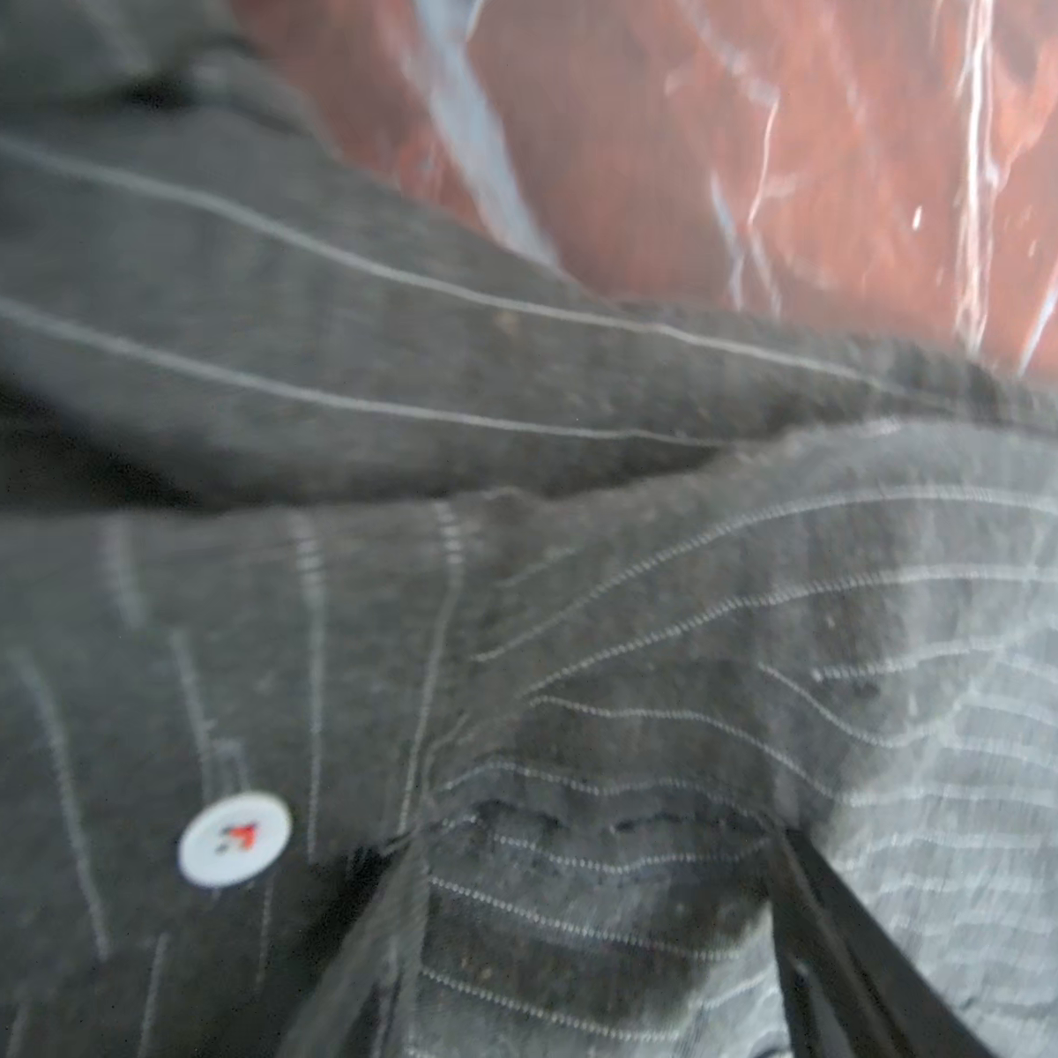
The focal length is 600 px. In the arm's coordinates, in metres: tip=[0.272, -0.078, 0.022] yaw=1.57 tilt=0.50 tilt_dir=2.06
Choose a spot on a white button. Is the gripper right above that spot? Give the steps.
White button: pixel (236, 835)
Going straight down, the gripper lands at: (590, 871)
Gap right in the image ≈ -0.046 m
Gap up in the image ≈ 0.023 m
Image right, in the arm's axes = (cos(yaw), sin(yaw)) = (cos(1.57), sin(1.57)) = (0.001, 1.000)
Image up, in the arm's axes = (-sin(yaw), cos(yaw)) = (-1.000, 0.001)
Move = gap right × image right + gap up × image up = -0.046 × (0.001, 1.000) + 0.023 × (-1.000, 0.001) = (-0.023, -0.046) m
New position = tip + move = (0.272, -0.078) + (-0.023, -0.046) = (0.249, -0.124) m
Length of the move = √((-0.023)² + (-0.046)²) = 0.051 m
Lined up (within 0.02 m)? 0.051 ≥ 0.02, so no
